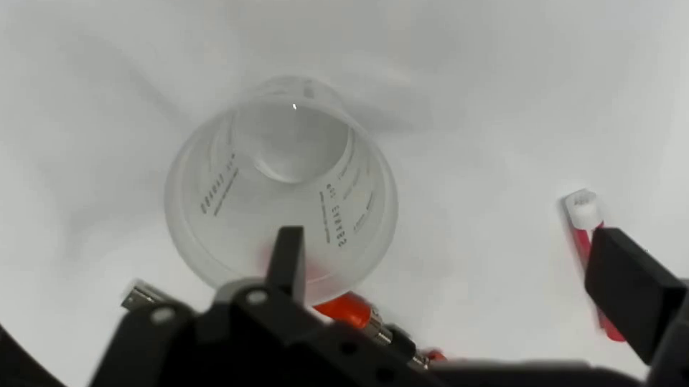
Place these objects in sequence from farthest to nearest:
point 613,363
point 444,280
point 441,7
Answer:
point 613,363 > point 444,280 > point 441,7

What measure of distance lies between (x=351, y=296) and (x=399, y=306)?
37 millimetres

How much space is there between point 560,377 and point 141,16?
265 mm

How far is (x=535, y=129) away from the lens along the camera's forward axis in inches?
12.57

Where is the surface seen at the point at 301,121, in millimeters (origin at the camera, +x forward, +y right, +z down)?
(307, -25, -42)

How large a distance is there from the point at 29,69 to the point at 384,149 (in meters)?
0.199

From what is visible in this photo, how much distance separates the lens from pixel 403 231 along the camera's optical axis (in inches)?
13.45

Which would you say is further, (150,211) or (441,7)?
(150,211)

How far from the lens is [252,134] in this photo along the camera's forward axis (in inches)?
12.13

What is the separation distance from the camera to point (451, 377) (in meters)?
0.094

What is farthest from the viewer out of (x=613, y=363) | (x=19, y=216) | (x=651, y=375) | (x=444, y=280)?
(x=613, y=363)

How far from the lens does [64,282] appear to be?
0.335 m

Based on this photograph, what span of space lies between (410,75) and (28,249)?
25.3cm

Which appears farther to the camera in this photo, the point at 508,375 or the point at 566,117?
the point at 566,117

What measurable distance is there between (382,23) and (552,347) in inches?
10.45

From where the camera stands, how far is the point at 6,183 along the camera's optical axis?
0.305 metres

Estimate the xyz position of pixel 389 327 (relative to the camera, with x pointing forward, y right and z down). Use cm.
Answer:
(36.6, 3.1, 9.3)

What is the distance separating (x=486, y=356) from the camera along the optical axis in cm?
38.8

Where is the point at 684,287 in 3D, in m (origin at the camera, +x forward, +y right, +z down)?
(0.125, 0.081, 0.022)

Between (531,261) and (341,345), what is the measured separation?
29.4cm

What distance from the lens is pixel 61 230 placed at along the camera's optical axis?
1.051ft

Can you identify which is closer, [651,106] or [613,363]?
[651,106]

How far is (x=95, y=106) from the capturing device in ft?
0.961
